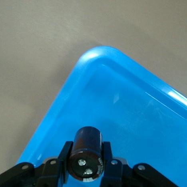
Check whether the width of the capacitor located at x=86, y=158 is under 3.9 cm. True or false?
True
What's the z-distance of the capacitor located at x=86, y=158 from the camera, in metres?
It's roughly 0.121 m from the lens.
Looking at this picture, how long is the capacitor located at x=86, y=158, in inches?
I'd guess 2.1 in.
